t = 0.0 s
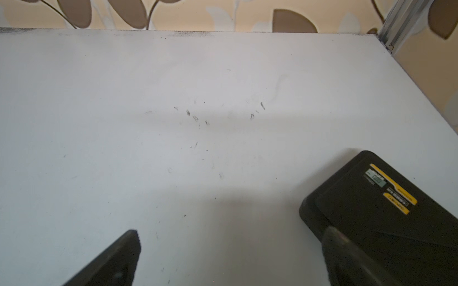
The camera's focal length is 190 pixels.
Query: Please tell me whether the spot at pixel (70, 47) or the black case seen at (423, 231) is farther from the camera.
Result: The spot at pixel (70, 47)
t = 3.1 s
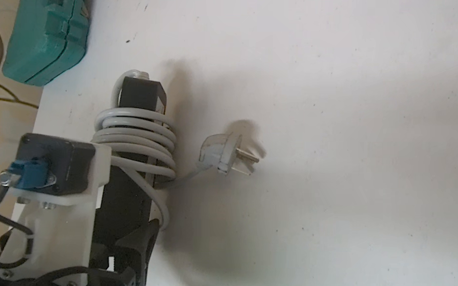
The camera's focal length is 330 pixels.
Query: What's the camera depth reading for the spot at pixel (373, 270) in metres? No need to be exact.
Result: Approximately 0.19 meters
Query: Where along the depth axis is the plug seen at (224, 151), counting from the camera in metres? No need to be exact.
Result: Approximately 0.28 meters
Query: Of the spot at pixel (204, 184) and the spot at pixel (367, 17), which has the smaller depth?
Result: The spot at pixel (367, 17)
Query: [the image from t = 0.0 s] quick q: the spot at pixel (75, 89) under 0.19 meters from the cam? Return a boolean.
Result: False
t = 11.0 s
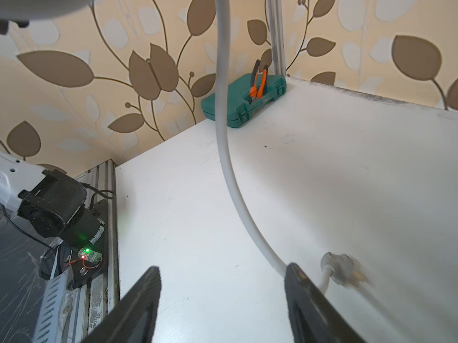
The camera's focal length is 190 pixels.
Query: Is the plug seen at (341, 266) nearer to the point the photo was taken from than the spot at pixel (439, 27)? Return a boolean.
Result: True
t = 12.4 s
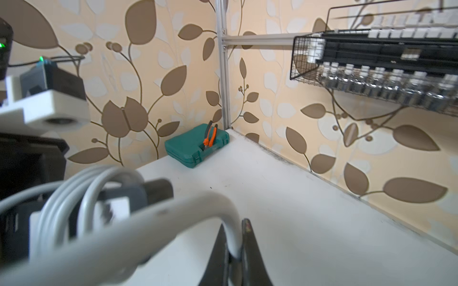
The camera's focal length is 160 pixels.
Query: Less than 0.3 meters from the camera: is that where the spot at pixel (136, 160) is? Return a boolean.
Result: False
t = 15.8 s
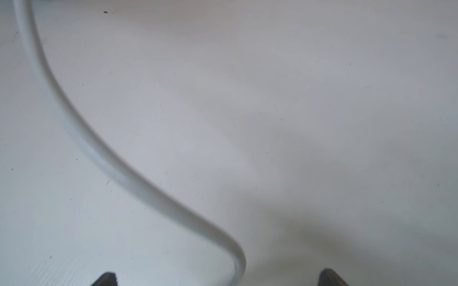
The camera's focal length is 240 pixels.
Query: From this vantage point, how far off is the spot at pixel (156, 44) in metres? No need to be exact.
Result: Approximately 0.34 meters
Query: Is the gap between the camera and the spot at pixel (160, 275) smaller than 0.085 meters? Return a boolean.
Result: False
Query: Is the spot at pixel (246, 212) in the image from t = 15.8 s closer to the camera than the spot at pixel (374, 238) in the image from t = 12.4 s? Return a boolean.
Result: True
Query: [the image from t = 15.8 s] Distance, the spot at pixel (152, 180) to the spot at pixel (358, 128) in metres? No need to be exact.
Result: Approximately 0.21 meters
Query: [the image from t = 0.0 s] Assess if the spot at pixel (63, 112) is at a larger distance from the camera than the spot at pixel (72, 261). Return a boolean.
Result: True
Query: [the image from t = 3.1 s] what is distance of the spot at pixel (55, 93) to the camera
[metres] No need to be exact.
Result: Approximately 0.66 meters
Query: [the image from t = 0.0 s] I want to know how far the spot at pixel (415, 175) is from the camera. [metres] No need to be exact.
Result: Approximately 0.20 meters
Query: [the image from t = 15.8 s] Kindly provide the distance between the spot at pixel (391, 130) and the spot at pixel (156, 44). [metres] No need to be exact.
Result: Approximately 0.30 meters
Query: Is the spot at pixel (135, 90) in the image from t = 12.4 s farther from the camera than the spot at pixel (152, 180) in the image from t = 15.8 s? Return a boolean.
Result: True
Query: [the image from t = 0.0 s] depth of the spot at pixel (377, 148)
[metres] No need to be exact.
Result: Approximately 0.21 meters
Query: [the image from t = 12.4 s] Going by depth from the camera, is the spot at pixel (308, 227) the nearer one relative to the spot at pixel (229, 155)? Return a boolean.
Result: True
